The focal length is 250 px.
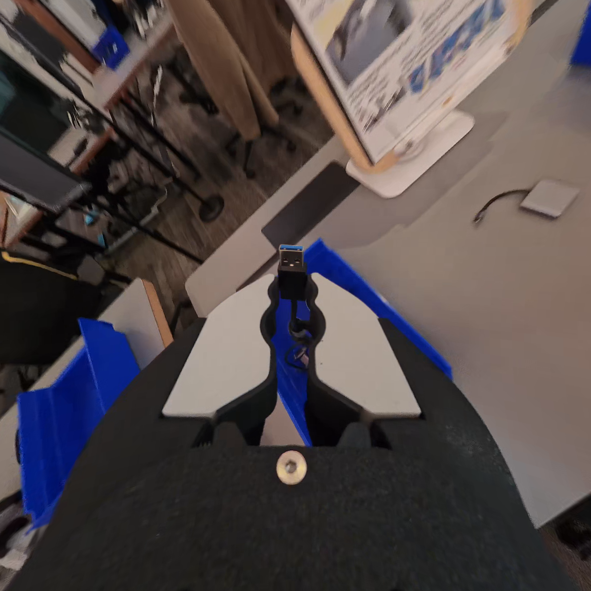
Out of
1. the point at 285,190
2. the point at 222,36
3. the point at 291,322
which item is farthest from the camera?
the point at 222,36

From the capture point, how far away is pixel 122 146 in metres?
2.69

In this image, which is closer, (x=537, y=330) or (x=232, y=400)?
(x=232, y=400)

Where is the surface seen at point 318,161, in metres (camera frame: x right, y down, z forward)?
(0.061, -0.351, 0.647)

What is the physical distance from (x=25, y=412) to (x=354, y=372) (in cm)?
74.6

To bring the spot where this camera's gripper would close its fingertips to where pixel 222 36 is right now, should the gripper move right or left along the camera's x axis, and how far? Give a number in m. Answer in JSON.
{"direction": "left", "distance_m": 0.313}

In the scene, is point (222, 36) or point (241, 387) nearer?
point (241, 387)

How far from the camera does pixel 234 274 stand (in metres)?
0.65

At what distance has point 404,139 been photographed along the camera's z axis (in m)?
0.39

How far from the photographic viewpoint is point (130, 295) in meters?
0.64

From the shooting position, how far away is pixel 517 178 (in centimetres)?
43.2

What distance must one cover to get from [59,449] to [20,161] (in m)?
0.82

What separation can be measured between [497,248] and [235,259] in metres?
0.55

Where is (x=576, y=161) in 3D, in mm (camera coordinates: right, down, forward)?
(456, -218, 403)

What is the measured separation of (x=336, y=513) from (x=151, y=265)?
2423 millimetres

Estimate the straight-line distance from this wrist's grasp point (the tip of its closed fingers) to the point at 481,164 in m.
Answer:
0.53

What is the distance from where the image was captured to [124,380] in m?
0.47

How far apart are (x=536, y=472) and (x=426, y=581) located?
43.6cm

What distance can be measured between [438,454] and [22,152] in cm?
113.4

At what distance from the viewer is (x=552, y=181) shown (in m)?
0.40

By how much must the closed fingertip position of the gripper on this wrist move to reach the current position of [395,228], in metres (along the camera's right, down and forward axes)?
(0.201, -0.124, 0.355)

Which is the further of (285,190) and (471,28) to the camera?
(285,190)

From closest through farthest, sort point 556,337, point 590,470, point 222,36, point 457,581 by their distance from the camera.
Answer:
1. point 457,581
2. point 590,470
3. point 556,337
4. point 222,36

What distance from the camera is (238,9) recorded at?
3.846 ft

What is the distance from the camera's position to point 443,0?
33.7cm

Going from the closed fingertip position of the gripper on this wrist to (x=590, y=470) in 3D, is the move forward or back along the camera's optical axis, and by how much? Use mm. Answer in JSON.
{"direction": "forward", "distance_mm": 152}

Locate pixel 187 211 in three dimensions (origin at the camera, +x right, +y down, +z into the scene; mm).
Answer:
(-926, -722, 2134)
